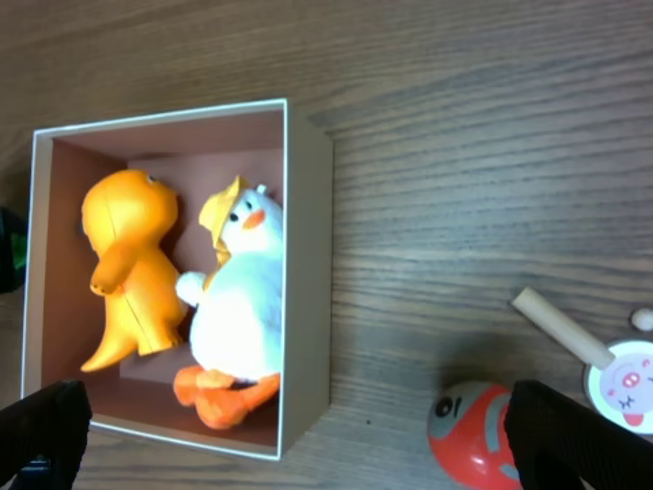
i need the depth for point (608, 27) About 275 millimetres.
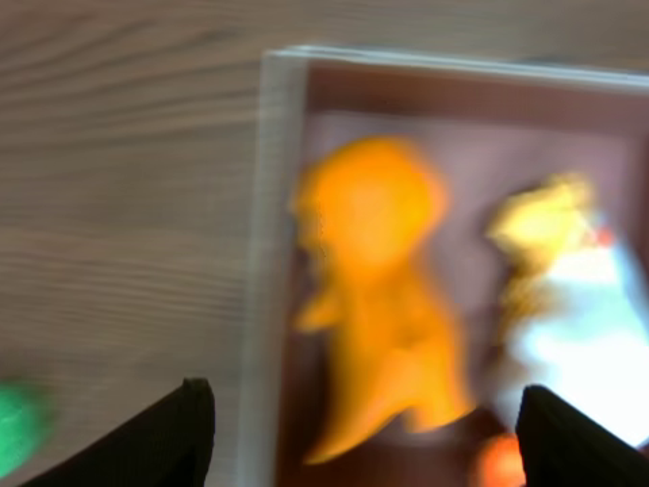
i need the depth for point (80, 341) About 268 millimetres.
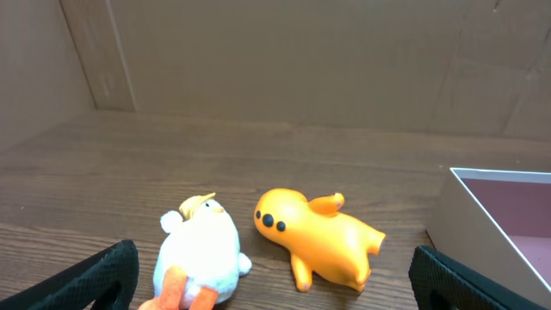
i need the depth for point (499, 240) About 219 millimetres.
